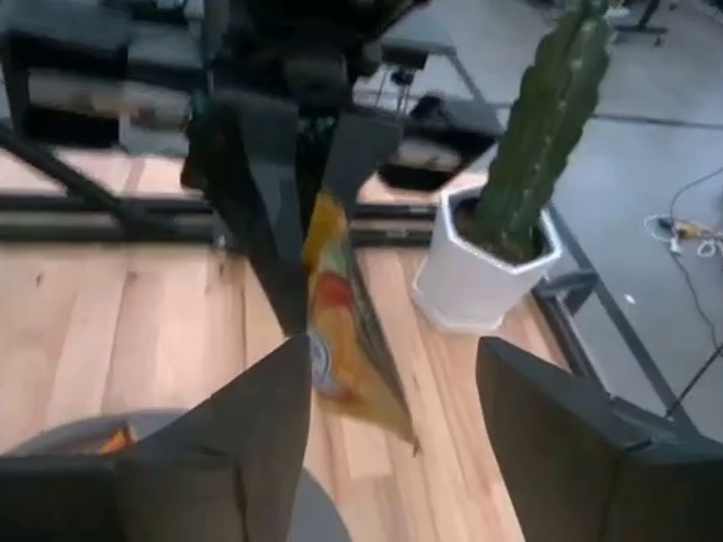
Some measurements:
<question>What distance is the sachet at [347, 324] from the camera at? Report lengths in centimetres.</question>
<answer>14.1 centimetres</answer>
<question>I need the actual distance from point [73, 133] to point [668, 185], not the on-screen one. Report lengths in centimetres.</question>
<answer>311.0 centimetres</answer>
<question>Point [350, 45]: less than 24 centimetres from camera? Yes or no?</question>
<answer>yes</answer>
